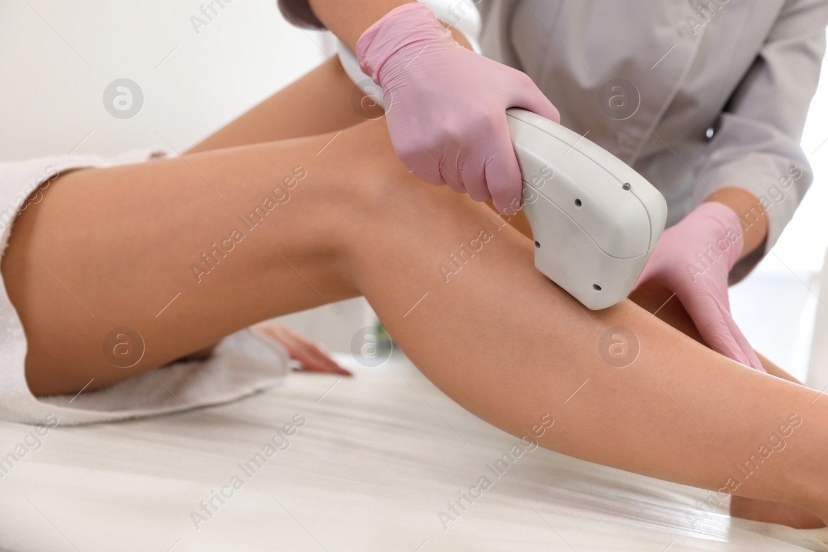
Input: I want to know how far the laser epilation handpiece is from the camera. Report lengths in m. Leave out the unit.
Output: 0.49
Input: I want to know how far the pink latex glove near (448, 106) is from the laser epilation handpiece near (574, 204). Report lengths in m. Leave out the unit.
Output: 0.11
Input: Can you tell how far the pink latex glove near (448, 106) is from the camera? Report lengths in m. Leave out the unit.
Output: 0.53
